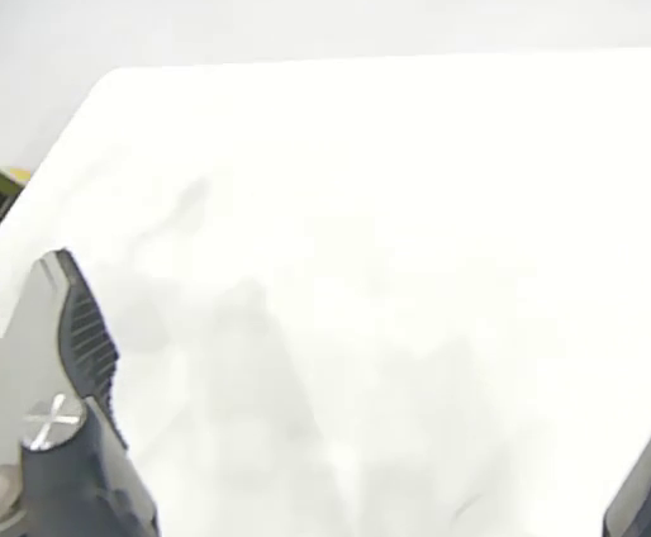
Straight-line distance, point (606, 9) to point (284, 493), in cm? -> Around 119.5cm
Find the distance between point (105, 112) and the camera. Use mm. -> Around 747mm
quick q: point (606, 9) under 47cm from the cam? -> No
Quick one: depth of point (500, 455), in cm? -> Around 30.7cm
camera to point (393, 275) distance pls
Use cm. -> Around 39.6cm
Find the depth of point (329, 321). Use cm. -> Around 41.2cm
